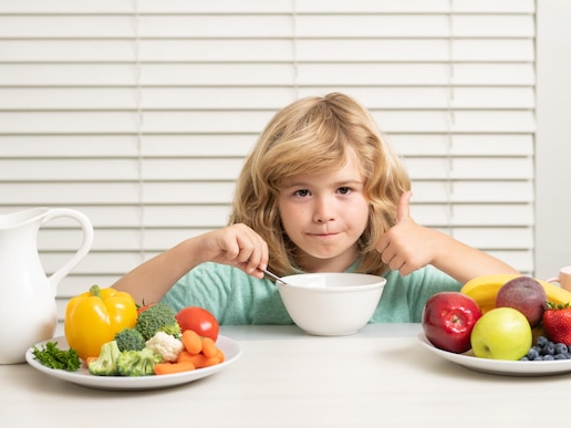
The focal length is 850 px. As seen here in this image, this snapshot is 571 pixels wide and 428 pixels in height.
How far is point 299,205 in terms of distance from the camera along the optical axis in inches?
69.1

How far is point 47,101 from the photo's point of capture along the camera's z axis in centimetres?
283

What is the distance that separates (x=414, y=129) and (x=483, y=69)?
307mm

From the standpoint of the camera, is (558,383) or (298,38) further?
(298,38)

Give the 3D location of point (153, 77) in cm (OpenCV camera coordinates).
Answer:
(-44, -45, 282)

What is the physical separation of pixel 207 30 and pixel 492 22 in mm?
951

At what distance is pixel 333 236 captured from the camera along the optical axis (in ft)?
5.73

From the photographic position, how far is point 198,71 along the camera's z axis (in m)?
2.82

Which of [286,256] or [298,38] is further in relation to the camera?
[298,38]

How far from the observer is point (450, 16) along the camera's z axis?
2.81 metres

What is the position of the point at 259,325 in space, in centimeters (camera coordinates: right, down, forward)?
(-5, 21, 162)

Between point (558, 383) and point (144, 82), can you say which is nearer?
point (558, 383)

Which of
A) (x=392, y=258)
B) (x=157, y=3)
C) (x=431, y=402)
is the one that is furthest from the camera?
(x=157, y=3)

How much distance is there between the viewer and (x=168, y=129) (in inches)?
111

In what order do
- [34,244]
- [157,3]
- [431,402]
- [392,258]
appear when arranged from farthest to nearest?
[157,3] > [392,258] > [34,244] > [431,402]

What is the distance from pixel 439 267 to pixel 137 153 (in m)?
1.39

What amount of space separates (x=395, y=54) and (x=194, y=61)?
2.20 feet

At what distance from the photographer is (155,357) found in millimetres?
1137

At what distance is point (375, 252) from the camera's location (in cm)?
191

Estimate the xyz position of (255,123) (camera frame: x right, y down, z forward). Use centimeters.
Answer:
(-10, -30, 282)

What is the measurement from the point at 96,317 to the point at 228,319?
0.70m

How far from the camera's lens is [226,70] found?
2.82m

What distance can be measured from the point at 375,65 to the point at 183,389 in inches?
74.2
